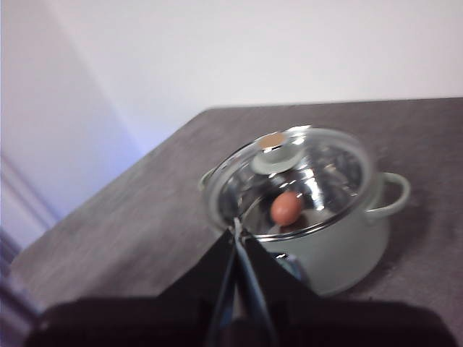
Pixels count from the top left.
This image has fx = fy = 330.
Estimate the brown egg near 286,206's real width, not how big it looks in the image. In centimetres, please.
The span of the brown egg near 286,206 from edge to edge is 4.4 cm.
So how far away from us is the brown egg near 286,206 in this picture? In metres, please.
Measured from the camera, the brown egg near 286,206 is 0.474 m away.
